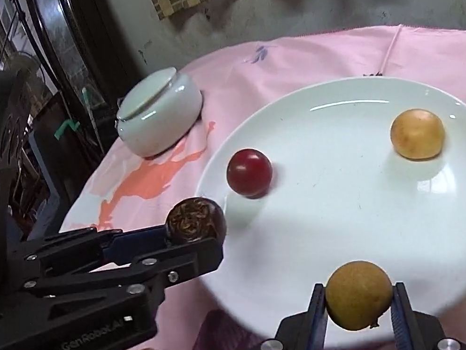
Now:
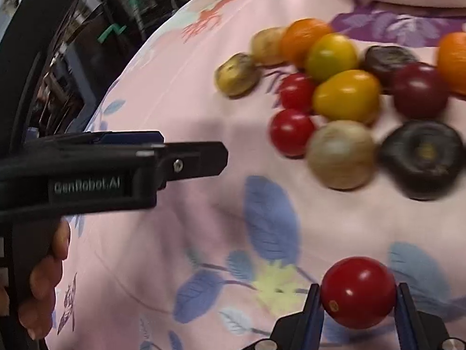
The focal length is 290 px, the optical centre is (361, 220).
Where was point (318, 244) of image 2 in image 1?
out of view
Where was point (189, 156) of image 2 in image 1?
moved
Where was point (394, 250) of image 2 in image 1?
out of view
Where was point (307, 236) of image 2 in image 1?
out of view
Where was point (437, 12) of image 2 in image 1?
hidden
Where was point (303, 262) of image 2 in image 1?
out of view
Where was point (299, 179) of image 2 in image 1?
out of view
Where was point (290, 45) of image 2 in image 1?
out of view
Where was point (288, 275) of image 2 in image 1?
out of view
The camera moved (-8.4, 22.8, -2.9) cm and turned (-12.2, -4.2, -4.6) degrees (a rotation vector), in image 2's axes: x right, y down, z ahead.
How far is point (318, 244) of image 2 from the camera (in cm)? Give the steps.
In image 1: out of view, so can't triangulate
Estimated depth ≈ 16.1 cm
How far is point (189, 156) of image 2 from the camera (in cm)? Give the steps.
In image 1: it moved, so can't triangulate
Estimated depth ≈ 11.6 cm
